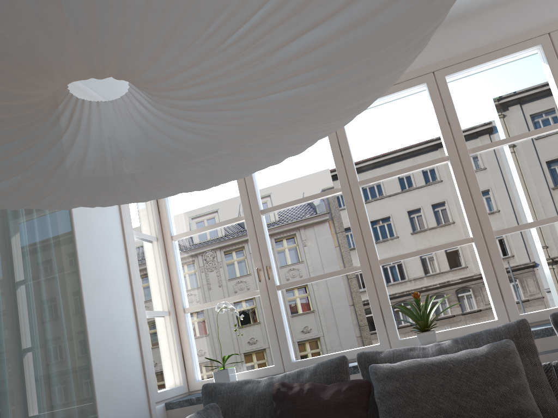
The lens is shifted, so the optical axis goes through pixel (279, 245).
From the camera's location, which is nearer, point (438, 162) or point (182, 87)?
point (182, 87)

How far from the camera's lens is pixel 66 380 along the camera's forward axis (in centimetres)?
223

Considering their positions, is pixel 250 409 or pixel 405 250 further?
pixel 405 250

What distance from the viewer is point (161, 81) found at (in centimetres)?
80

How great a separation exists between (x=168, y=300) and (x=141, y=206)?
117 feet

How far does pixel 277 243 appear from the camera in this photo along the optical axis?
6247cm

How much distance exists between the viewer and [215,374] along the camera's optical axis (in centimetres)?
296

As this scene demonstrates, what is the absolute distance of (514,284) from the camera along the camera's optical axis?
50700 mm

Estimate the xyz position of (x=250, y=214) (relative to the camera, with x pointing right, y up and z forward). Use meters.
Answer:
(-0.20, 0.21, 3.30)

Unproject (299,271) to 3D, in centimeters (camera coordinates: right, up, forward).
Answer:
(267, -339, 6122)

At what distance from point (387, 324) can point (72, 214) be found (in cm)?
192

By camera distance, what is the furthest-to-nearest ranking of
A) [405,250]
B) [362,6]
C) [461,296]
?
[405,250] → [461,296] → [362,6]

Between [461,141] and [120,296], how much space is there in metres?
2.25

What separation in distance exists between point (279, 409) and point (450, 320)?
55562mm

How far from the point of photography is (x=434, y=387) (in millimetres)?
2071

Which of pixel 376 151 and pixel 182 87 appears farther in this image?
pixel 376 151

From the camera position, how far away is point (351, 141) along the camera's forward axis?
1120 inches

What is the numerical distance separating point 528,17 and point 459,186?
114 centimetres

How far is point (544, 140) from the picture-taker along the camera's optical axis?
47.3 meters

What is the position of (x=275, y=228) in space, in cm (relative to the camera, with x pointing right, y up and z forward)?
(-46, 220, 6262)

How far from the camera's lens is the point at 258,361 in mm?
61332

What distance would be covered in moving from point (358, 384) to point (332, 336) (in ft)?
190

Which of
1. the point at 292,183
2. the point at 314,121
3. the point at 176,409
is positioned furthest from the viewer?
the point at 292,183
